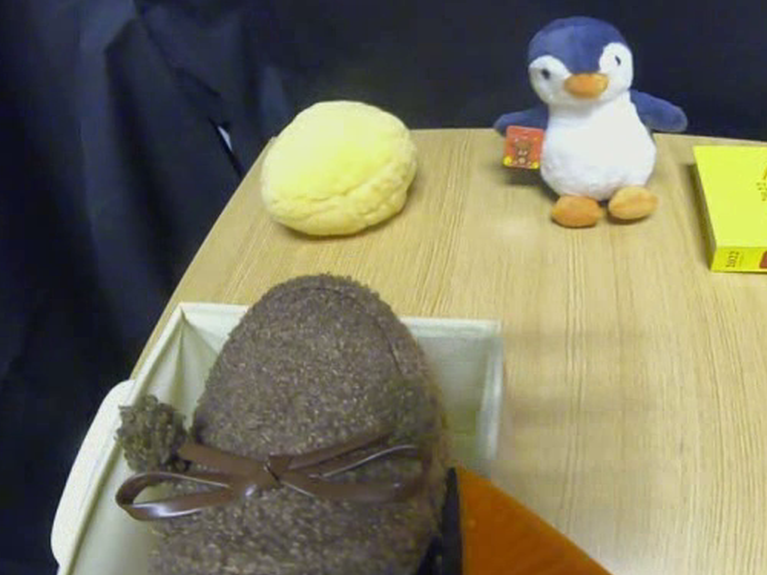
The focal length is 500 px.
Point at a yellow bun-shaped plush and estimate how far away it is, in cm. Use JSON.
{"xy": [338, 167], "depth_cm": 47.5}
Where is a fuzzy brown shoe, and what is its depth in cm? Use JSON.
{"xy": [310, 420], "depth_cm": 12.7}
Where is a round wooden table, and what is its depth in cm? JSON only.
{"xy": [741, 434], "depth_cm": 33.1}
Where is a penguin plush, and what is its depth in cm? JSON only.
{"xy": [594, 120], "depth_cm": 44.5}
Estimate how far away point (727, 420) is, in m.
0.34
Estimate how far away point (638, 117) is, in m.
0.45
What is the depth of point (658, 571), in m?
0.27
